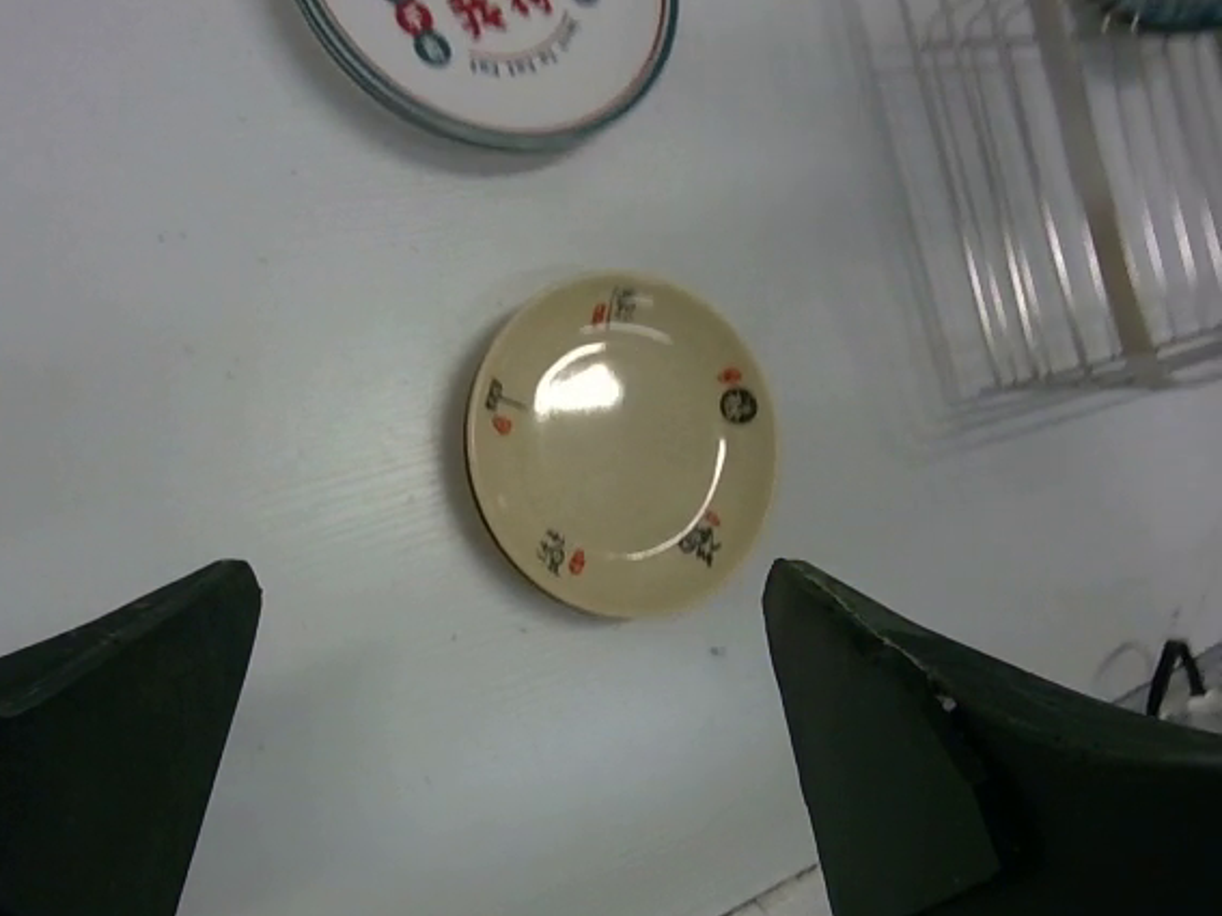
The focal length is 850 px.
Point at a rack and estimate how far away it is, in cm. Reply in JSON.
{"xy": [1029, 156], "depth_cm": 49.6}
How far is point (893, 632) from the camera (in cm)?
10.5
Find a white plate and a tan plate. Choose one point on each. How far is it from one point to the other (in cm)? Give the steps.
White plate: pixel (516, 52), depth ≈ 35.8 cm
Tan plate: pixel (621, 425), depth ≈ 37.1 cm
Difference across the image ≈ 16.5 cm
Depth difference = 37.1 - 35.8 = 1.3 cm
Straight-line distance = √(difference across the image² + depth difference²) = √(16.5² + 1.3²) = 16.6 cm
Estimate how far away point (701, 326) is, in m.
0.38
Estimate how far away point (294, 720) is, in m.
0.32
